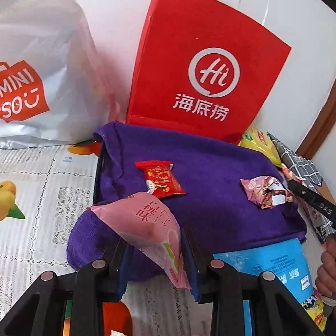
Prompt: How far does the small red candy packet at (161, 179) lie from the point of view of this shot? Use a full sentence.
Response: The camera sees the small red candy packet at (161, 179) at a depth of 8.7 inches.

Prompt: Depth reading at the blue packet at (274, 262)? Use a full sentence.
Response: The blue packet at (274, 262) is at a depth of 5.2 inches.

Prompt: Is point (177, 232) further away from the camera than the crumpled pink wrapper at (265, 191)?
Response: no

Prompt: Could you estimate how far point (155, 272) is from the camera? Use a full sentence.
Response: Along the camera's viewing axis, point (155, 272) is 5.5 inches out.

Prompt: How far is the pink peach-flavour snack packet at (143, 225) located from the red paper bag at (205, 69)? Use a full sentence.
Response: The red paper bag at (205, 69) lies at a distance from the pink peach-flavour snack packet at (143, 225) of about 9.4 inches.

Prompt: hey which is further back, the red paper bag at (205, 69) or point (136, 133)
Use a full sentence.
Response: Of the red paper bag at (205, 69) and point (136, 133), the one farther from the camera is point (136, 133).

